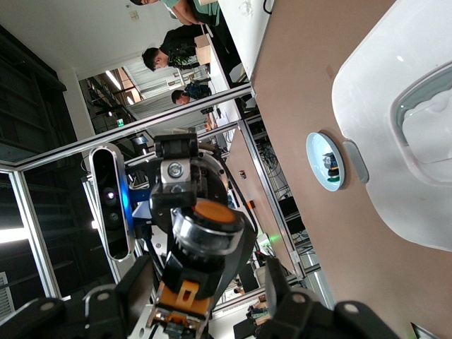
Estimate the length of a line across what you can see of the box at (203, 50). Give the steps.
True size ≈ 22.6 cm
Opposite edges: (201, 35), (205, 63)
Apparent size = √((205 - 201)² + (63 - 35)²) = 28 px
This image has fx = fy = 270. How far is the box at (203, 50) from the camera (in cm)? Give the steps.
Depth = focal length × true size / apparent size = 270 × 22.6 / 28 = 217.9 cm
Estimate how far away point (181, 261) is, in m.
0.176
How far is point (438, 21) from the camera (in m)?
0.206
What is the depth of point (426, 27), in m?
0.217
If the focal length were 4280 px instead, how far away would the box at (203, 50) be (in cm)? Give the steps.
Depth = focal length × true size / apparent size = 4280 × 22.6 / 28 = 3454.6 cm
